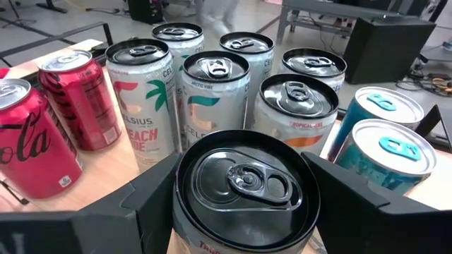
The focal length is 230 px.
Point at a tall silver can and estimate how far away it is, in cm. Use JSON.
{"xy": [215, 76], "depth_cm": 17.5}
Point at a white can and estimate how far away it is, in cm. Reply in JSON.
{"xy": [297, 101], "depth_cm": 15.4}
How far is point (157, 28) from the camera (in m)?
0.249
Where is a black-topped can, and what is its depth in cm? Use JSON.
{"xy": [247, 198], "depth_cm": 8.4}
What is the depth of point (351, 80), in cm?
220.5
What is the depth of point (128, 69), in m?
0.185
